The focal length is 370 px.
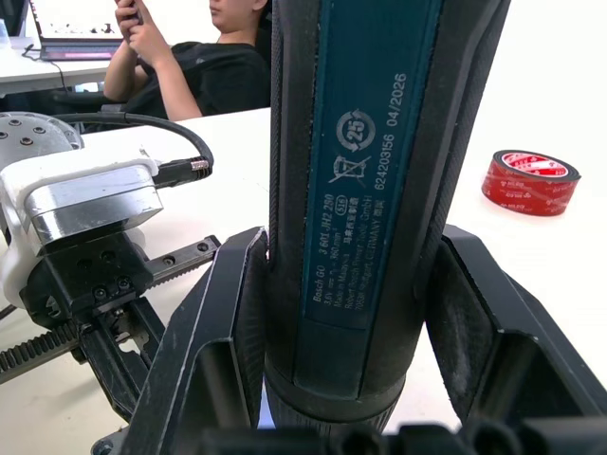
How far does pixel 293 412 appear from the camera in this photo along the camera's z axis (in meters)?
0.091

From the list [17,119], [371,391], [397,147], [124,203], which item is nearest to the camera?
[397,147]

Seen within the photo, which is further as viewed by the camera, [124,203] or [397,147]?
[124,203]

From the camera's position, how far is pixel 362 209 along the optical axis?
63 millimetres

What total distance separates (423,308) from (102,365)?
120mm

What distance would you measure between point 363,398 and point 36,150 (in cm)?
17.9

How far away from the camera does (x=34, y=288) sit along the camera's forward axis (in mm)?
139

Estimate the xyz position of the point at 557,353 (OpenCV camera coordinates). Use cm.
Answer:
(3.9, 2.0, 5.6)

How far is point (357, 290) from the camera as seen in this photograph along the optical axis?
7.0 cm

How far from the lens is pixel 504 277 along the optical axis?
6.5 centimetres

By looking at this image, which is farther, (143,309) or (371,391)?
(143,309)

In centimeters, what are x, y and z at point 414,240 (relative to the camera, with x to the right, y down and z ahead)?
(2.0, 0.3, 6.6)

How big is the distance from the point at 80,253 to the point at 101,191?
1.42 inches

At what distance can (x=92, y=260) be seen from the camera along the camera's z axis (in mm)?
136

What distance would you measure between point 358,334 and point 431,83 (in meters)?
0.048

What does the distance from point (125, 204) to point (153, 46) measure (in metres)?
0.947

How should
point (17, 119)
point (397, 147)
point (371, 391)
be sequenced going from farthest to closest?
point (17, 119) → point (371, 391) → point (397, 147)

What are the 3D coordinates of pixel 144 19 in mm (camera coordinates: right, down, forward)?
(-379, -492, 883)

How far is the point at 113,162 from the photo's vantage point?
12.1 cm

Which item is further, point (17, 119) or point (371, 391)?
point (17, 119)

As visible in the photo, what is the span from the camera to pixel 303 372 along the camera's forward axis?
0.084 metres

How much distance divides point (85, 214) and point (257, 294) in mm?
71

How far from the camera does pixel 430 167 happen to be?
2.39 inches
